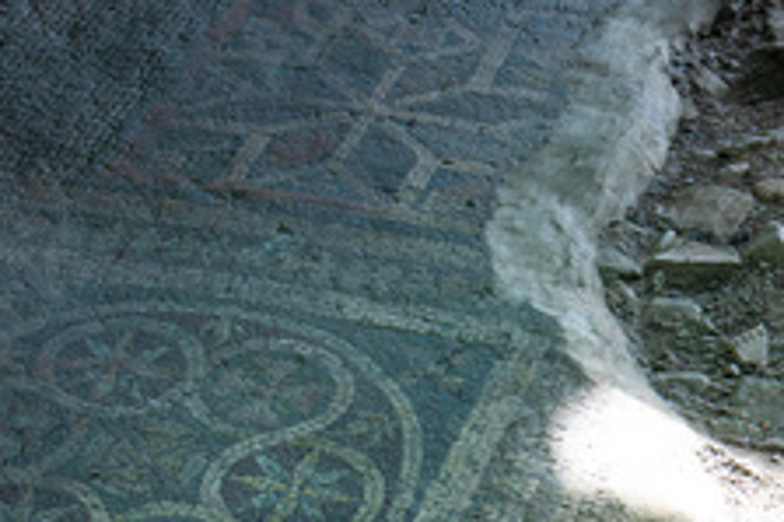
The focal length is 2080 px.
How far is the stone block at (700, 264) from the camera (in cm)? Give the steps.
Edges: (651, 257), (738, 270)
Actual size ≈ 14.5 cm
Size in the image = √((738 − 651)² + (270 − 257)²) = 88 px
Depth = focal length × actual size ÷ size in the image = 2080 × 14.5 ÷ 88 = 342.7 cm
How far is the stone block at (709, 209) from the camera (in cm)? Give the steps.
Edges: (662, 213), (754, 213)
Actual size ≈ 15.7 cm
Size in the image = 754 − 662 = 92 px
Depth = focal length × actual size ÷ size in the image = 2080 × 15.7 ÷ 92 = 355.0 cm
